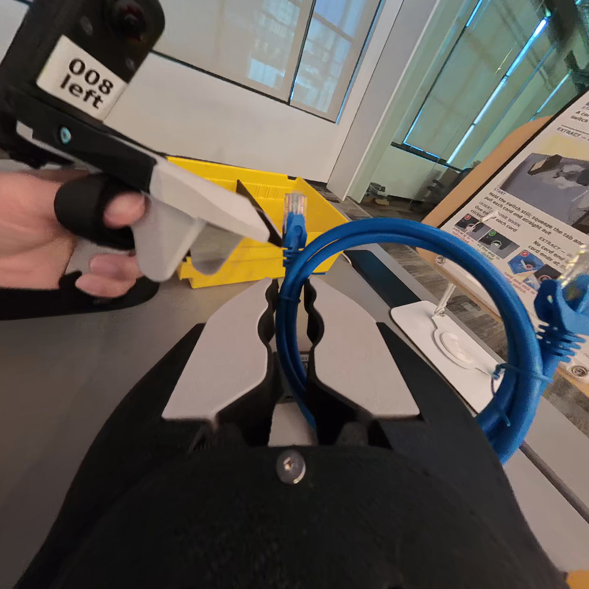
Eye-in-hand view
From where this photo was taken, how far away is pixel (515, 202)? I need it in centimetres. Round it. Roughly 34 centimetres.
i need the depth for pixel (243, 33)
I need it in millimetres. Around 2130 millimetres.
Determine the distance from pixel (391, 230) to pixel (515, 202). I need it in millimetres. Close to 356 millimetres.
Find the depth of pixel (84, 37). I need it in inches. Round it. It's 5 inches away.
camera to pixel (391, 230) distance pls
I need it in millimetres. Somewhere near 109 millimetres.
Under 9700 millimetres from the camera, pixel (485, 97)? Yes
